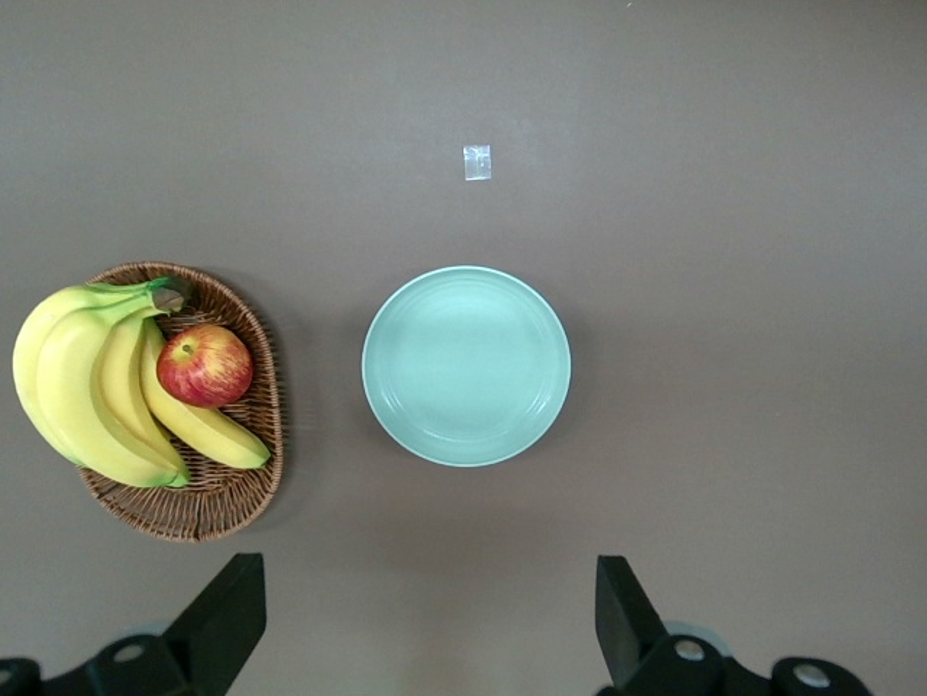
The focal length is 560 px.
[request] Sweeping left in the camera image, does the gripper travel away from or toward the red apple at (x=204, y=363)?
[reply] toward
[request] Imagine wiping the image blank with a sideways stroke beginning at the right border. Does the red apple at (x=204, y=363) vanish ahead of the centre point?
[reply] no
